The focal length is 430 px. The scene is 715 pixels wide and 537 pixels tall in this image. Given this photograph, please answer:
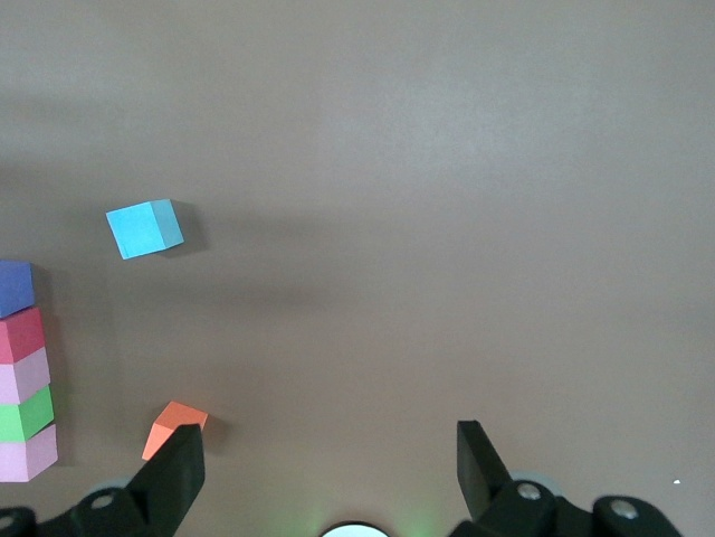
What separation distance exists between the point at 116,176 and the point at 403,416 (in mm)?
532

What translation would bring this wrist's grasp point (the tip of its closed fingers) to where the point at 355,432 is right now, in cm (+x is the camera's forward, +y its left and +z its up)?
(50.1, -0.4, -19.0)

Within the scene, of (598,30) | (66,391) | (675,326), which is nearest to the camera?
(598,30)

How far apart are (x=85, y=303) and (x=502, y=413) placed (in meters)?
0.64

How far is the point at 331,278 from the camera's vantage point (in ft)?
1.99

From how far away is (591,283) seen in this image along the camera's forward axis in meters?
0.60

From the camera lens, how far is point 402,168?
0.57 m

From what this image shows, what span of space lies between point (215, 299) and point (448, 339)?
340mm

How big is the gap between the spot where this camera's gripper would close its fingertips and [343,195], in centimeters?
44.4

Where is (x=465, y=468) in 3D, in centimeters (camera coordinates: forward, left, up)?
(14.0, -3.4, -6.4)

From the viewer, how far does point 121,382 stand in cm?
65.6

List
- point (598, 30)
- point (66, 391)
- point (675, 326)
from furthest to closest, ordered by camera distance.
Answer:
point (66, 391)
point (675, 326)
point (598, 30)

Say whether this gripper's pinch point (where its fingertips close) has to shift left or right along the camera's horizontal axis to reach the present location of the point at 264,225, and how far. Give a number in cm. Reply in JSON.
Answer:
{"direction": "left", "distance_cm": 12.0}

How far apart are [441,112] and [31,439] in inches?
28.97

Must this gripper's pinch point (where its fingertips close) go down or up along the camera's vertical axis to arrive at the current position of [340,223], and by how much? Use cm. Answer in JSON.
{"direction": "up", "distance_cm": 12.3}

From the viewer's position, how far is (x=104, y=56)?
545mm

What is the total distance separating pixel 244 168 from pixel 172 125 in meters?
0.11

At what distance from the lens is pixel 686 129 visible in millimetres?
545

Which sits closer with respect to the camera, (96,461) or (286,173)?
(286,173)

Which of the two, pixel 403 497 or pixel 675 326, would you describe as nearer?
pixel 675 326

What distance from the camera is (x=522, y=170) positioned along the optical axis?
22.20 inches

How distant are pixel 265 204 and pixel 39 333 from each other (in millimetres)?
389

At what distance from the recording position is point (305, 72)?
21.37 inches

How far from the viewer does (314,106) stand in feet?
1.81

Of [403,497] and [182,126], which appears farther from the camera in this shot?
[403,497]

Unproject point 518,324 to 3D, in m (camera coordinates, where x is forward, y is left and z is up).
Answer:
(0.615, -0.226, -0.078)

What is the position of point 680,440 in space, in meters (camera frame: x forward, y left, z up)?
(0.651, -0.487, -0.258)
